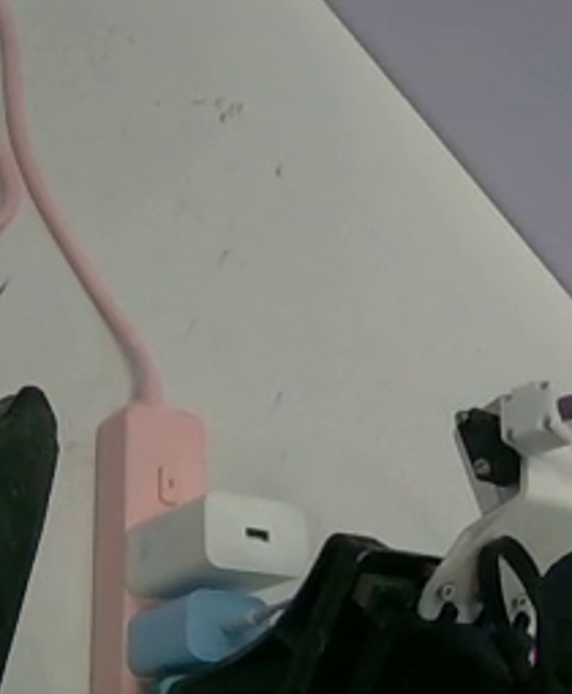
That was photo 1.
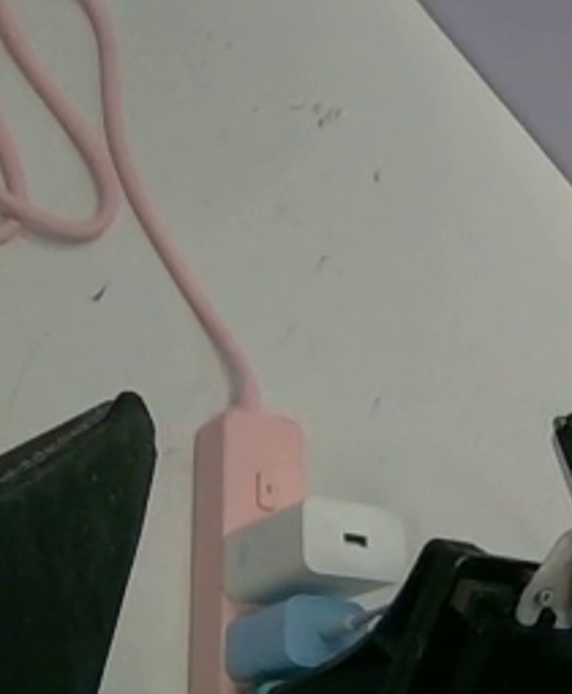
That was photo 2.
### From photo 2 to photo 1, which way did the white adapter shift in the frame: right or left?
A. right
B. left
B

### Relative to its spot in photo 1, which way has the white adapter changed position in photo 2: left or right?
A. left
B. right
B

